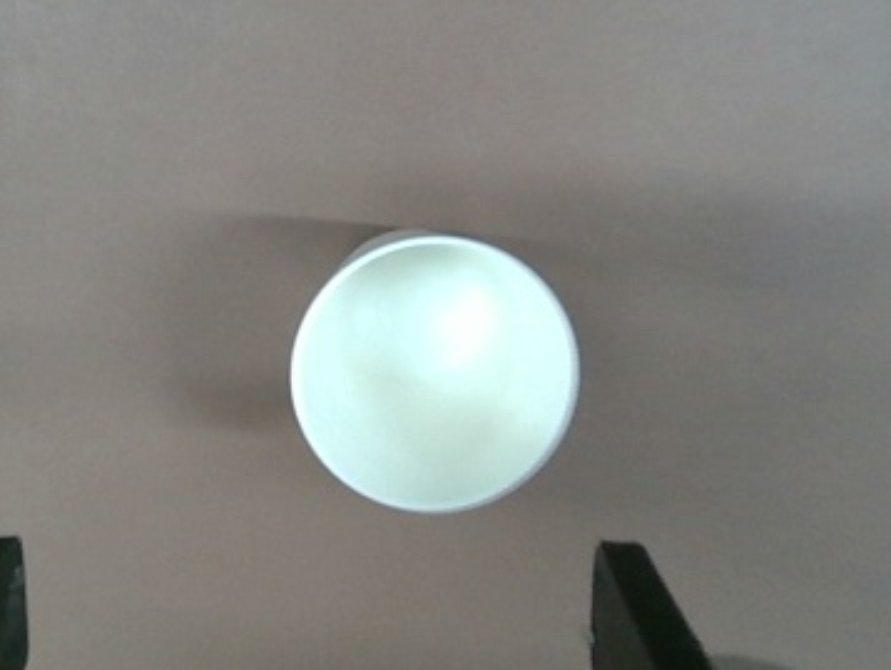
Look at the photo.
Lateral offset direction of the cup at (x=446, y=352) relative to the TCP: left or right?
From what I can see, right.
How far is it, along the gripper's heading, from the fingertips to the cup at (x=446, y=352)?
Still 0.163 meters.
